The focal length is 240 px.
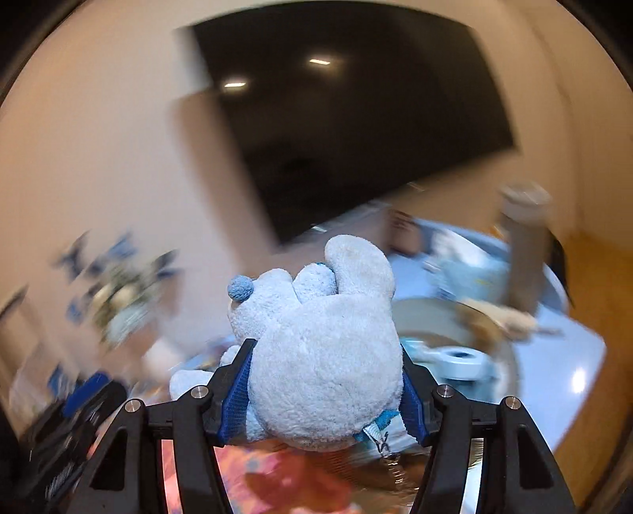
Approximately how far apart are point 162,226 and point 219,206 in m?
0.140

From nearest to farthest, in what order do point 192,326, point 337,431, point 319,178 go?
point 337,431
point 319,178
point 192,326

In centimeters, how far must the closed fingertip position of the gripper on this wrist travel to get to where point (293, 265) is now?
47.2

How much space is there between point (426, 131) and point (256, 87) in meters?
0.412

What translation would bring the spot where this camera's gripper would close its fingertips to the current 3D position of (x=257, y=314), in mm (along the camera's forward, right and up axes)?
(-10, -32, 19)

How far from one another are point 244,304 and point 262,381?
47 mm

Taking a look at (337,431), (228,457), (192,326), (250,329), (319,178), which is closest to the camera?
(337,431)

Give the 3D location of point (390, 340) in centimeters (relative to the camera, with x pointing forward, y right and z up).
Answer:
(9.6, 2.9, -2.5)

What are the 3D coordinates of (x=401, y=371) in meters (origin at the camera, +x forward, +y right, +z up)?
(0.092, 0.034, -0.037)

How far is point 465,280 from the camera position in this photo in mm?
368

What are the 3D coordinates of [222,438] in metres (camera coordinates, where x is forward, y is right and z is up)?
(0.061, -0.031, -0.050)

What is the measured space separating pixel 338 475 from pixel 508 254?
0.371 m

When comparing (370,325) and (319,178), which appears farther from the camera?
(319,178)

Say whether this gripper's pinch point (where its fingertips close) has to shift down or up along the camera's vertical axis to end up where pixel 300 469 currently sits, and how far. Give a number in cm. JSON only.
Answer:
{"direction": "down", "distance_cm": 19.9}

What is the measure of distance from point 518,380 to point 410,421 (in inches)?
8.46

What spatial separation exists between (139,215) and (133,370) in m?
0.436

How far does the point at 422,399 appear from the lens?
0.239ft

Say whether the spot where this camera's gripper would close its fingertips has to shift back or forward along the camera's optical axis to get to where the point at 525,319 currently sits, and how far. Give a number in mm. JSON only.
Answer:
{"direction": "forward", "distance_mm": 127}

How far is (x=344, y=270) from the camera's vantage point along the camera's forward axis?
4.88 inches

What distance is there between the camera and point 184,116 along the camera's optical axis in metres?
0.379

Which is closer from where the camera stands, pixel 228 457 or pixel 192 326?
pixel 228 457

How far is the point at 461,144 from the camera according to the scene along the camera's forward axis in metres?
0.532

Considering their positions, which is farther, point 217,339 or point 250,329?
point 217,339

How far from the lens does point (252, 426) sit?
8.7 centimetres

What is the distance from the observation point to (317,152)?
43.0cm

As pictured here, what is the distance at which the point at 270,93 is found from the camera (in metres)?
0.360

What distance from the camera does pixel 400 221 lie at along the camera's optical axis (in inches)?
23.38
